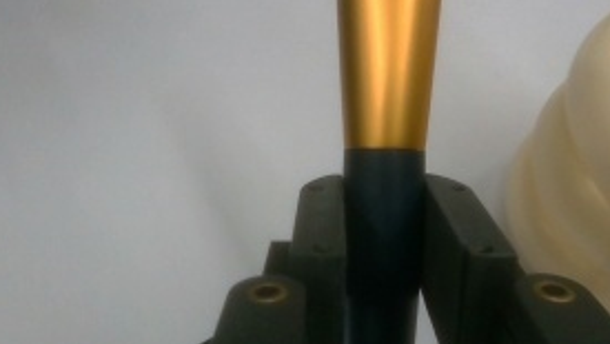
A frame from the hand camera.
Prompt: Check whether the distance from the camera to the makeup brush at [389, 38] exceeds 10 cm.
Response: No

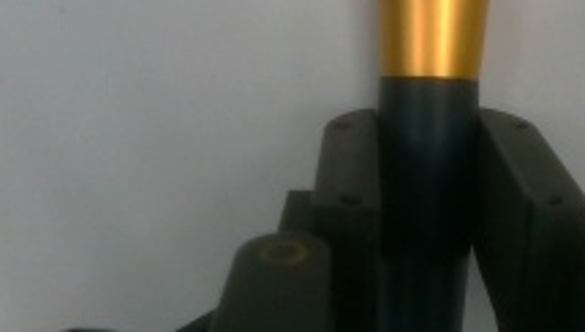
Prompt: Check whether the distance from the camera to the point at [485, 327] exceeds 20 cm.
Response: No

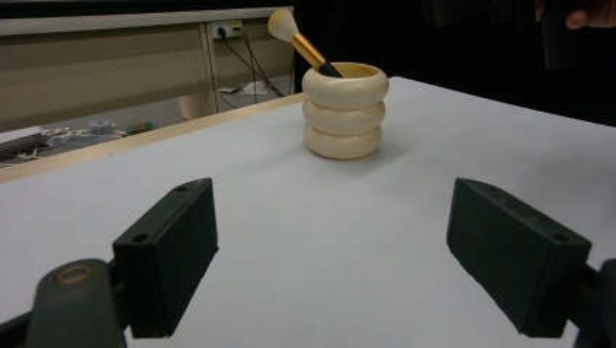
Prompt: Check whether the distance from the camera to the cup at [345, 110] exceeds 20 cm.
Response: Yes

